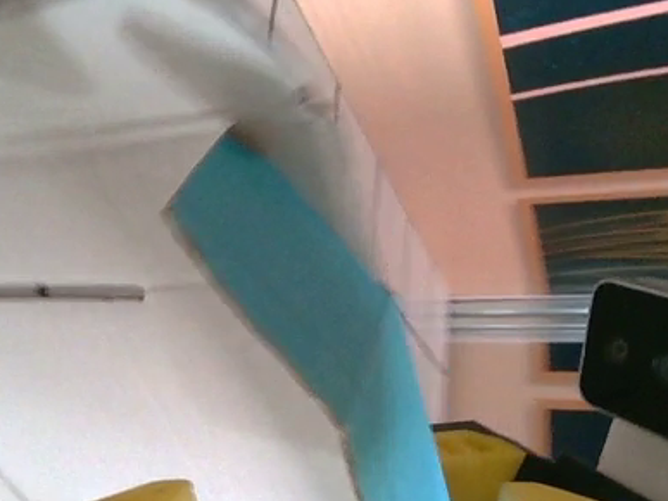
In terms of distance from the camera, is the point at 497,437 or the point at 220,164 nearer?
the point at 220,164

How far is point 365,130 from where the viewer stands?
0.52m

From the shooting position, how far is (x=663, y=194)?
552 millimetres

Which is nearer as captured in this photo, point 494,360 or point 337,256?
point 337,256

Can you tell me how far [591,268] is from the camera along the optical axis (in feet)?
2.29

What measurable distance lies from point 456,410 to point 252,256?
743 millimetres

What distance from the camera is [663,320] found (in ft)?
0.64

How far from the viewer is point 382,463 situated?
10.0 cm

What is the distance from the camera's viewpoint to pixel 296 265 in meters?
0.09

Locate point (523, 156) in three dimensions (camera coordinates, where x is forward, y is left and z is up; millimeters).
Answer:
(526, -146, 72)

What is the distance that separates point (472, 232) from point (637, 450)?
45.1 cm

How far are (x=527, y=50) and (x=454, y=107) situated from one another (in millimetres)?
71

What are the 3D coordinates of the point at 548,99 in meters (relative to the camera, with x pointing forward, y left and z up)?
(0.461, -0.144, 0.101)

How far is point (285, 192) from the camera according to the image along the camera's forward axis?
0.09 meters

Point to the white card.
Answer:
(63, 401)

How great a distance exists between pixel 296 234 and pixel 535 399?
2.408 feet

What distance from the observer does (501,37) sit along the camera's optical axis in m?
0.41

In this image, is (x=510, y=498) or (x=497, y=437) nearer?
(x=510, y=498)
